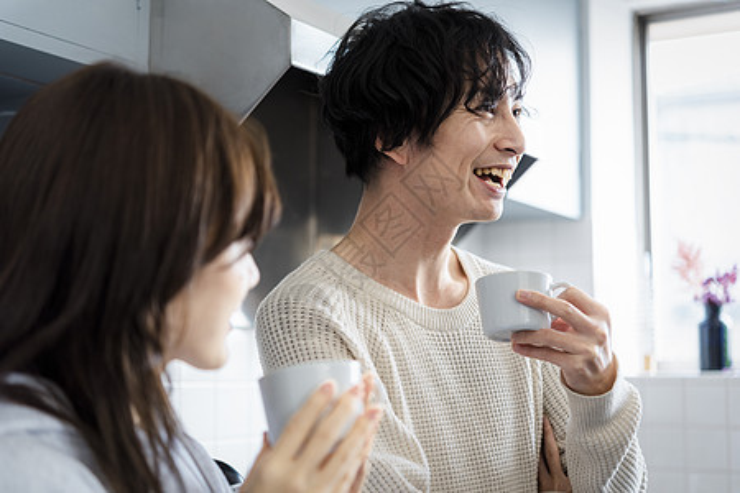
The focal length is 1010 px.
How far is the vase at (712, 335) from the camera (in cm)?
300.2
